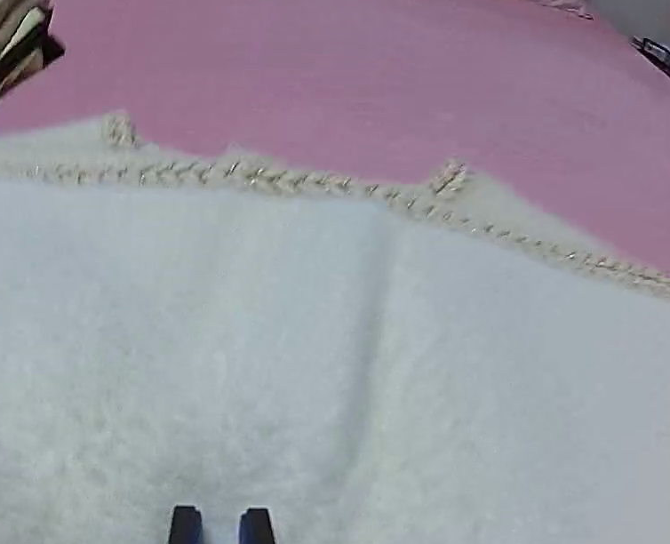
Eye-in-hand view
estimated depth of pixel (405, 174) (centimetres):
30.1
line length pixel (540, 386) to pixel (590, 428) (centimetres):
2.0
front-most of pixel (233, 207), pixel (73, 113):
pixel (233, 207)
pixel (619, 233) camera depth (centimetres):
30.4
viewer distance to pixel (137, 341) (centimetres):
13.3
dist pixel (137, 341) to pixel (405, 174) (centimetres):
20.4
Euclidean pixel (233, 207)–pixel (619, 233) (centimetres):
24.1
